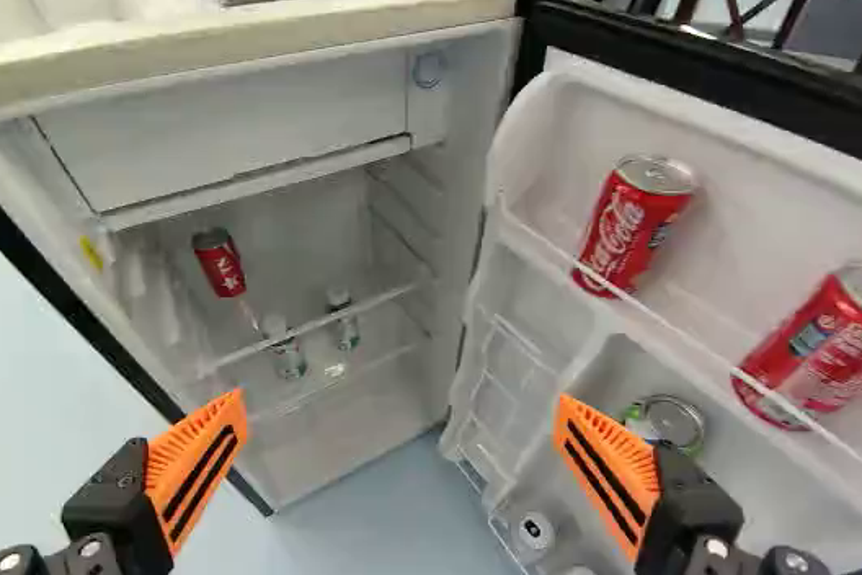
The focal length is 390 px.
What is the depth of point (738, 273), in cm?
27.7
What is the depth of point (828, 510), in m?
0.276
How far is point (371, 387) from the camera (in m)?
0.936
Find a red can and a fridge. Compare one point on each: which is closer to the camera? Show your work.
Red can: at (216, 262), depth ≈ 58.1 cm
Fridge: at (237, 51), depth ≈ 25.7 cm
Compare the depths: 25.7 < 58.1
Closer: fridge
